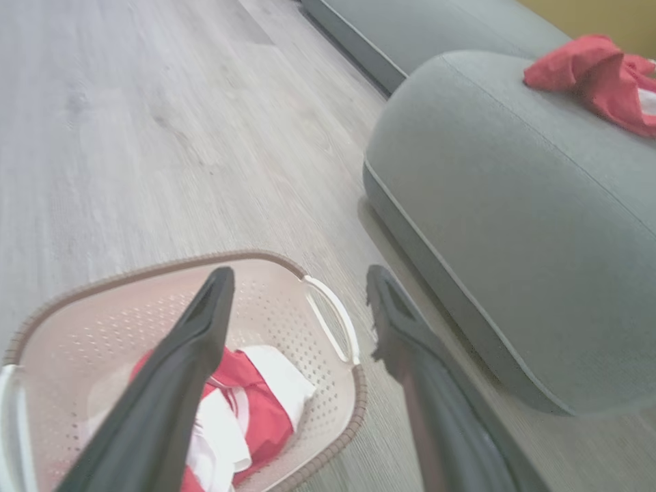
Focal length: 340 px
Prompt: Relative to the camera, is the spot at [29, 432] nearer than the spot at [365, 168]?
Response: Yes.

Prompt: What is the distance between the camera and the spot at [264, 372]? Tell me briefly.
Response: I'd estimate 41.6 cm.

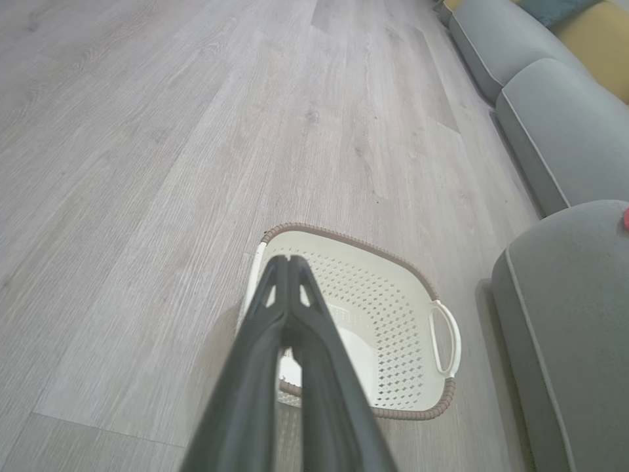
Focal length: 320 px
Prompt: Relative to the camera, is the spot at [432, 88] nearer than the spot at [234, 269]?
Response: No.

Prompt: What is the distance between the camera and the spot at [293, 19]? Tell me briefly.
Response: I'd estimate 132.3 cm.

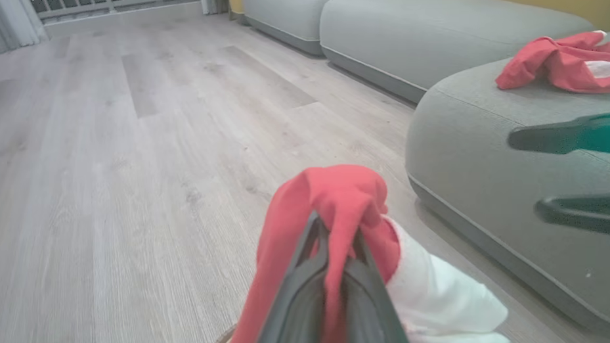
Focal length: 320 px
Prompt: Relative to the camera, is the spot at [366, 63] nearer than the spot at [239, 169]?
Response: No.

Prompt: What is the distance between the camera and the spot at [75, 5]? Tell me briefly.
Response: I'd estimate 336.4 cm.

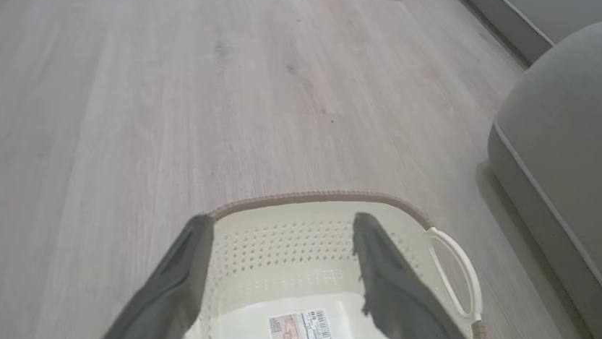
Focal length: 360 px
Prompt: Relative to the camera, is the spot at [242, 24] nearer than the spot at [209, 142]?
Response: No.

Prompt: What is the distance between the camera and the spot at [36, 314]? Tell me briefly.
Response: I'd estimate 42.1 cm.

